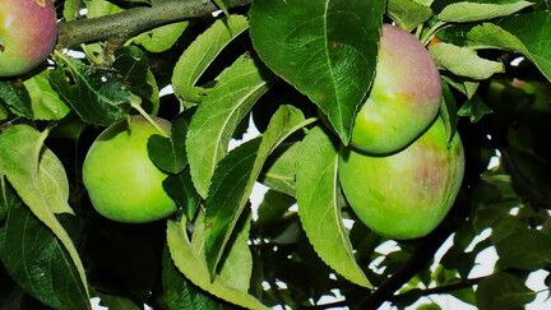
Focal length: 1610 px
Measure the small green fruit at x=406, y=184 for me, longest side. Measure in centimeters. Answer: roughly 6.4 cm
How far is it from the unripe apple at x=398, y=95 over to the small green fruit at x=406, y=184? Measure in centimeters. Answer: roughly 7.2 cm
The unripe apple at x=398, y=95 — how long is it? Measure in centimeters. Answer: roughly 6.0 cm
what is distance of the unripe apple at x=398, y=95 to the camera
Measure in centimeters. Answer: roughly 79.1 cm
